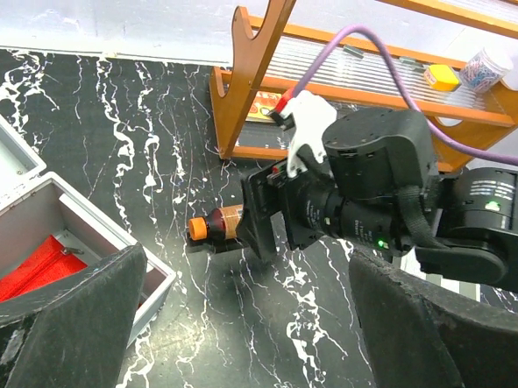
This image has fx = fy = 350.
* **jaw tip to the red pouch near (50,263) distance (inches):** 12
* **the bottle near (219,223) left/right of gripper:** left
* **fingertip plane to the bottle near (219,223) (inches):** 8
